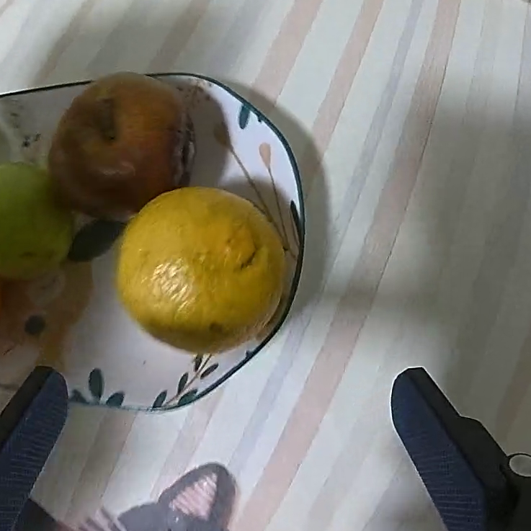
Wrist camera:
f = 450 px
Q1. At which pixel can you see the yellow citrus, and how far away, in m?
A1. [202, 269], 0.144 m

